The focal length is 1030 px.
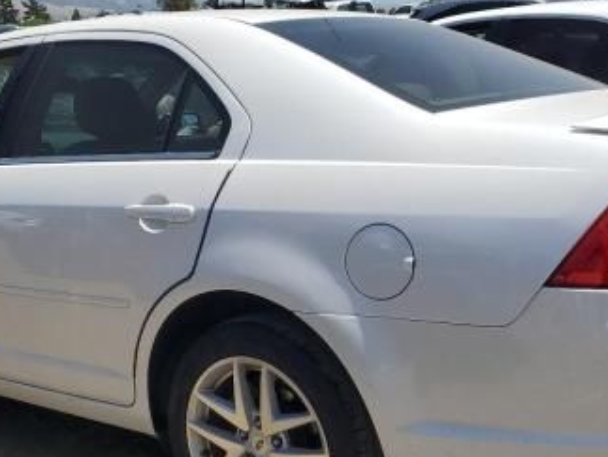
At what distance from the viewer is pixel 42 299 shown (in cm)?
339

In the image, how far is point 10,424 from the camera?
423 cm

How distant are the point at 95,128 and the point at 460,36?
136 cm

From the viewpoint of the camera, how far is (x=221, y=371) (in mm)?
2959

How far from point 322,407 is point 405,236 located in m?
0.52

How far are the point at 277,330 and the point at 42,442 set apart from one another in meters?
1.66

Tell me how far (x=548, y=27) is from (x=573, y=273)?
355 centimetres

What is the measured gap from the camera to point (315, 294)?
2679 millimetres

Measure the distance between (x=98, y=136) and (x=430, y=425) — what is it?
1561mm

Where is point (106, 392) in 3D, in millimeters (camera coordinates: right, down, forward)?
(-641, 531, 3301)

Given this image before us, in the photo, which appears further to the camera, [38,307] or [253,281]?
[38,307]

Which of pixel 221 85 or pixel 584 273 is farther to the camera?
pixel 221 85

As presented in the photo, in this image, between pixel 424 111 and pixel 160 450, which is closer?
pixel 424 111

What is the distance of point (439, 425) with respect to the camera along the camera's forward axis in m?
2.56

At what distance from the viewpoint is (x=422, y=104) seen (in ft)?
9.47

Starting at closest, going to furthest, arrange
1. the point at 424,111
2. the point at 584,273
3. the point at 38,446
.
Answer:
the point at 584,273 → the point at 424,111 → the point at 38,446

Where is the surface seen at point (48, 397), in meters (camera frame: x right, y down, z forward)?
(-0.89, 0.59, 3.54)

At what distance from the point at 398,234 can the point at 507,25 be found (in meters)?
3.65

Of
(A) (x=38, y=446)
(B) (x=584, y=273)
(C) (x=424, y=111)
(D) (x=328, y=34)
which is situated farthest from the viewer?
(A) (x=38, y=446)

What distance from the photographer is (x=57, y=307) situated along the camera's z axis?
132 inches

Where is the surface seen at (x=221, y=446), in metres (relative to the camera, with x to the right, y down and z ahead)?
(-0.25, 0.65, 3.02)

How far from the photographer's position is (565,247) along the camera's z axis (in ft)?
7.86

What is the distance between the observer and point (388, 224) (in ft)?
8.53
